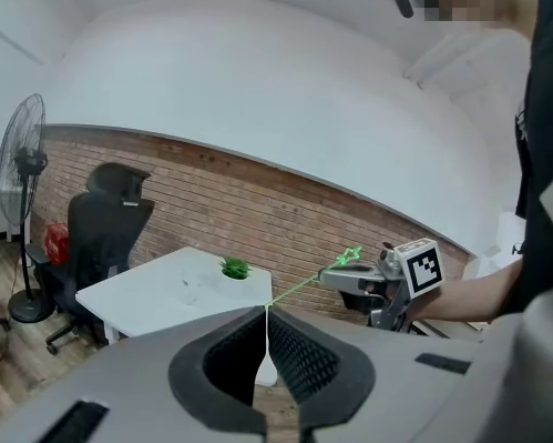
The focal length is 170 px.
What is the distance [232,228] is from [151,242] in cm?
62.4

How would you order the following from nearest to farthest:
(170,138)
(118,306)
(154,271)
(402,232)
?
1. (118,306)
2. (154,271)
3. (170,138)
4. (402,232)

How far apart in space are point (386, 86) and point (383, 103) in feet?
0.726

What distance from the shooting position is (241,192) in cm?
109.5

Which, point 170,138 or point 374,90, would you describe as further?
point 374,90

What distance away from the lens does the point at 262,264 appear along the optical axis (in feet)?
3.745

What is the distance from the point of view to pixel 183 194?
104.2cm

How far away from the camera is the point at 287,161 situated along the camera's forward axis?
0.989 meters

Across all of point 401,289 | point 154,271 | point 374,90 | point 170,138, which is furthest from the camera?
point 374,90

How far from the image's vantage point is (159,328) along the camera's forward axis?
0.339 m

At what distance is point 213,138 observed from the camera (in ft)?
3.029

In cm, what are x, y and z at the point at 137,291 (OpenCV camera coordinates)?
(-46.6, 24.1, 43.6)

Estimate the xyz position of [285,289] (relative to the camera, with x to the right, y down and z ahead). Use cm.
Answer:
(6.9, 49.5, 117.6)

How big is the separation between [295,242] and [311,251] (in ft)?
0.465

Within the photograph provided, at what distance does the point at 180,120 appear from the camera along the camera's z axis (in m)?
0.885

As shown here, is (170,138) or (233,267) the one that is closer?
(233,267)

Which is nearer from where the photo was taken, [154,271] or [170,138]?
[154,271]

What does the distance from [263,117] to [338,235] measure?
3.175ft

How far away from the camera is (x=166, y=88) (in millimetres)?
851

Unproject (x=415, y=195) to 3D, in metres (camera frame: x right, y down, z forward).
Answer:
(1.105, -0.201, 1.133)

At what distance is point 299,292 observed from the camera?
3.907ft

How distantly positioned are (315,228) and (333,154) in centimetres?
51.0

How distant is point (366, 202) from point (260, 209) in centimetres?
81.0
